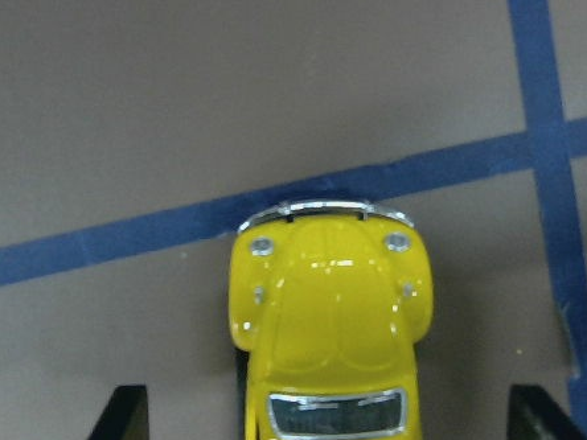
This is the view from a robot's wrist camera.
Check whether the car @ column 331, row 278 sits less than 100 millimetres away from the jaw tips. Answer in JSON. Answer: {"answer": true}
